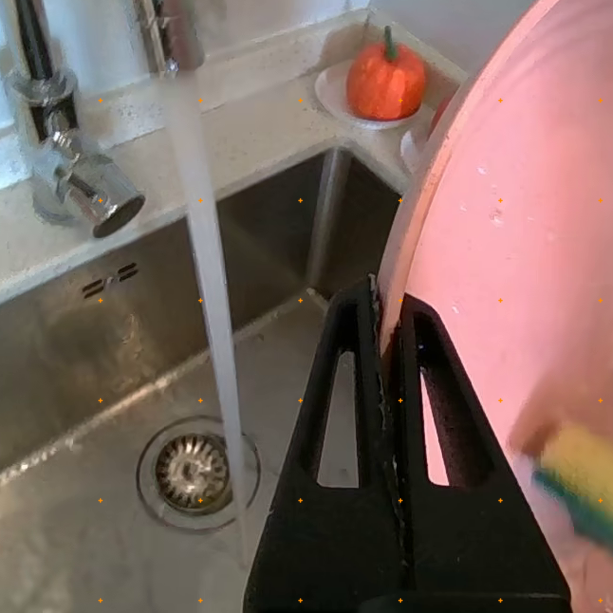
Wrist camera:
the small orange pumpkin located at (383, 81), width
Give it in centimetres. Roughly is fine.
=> 8 cm
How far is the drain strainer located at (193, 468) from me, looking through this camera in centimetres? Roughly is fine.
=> 64 cm
